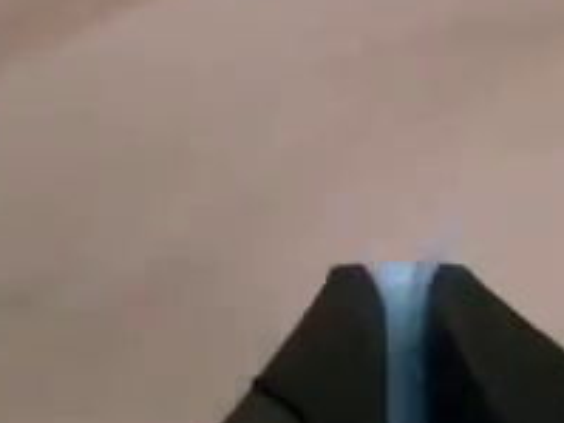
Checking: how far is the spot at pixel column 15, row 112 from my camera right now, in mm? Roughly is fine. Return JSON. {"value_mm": 173}
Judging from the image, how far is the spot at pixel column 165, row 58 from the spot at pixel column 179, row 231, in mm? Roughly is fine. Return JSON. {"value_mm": 34}
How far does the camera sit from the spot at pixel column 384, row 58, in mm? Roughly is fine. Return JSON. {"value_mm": 187}
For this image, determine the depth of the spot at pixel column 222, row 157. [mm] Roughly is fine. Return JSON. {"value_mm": 179}
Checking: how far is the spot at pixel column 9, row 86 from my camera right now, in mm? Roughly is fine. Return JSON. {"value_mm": 173}
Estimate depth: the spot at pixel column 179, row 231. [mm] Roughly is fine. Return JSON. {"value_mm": 176}
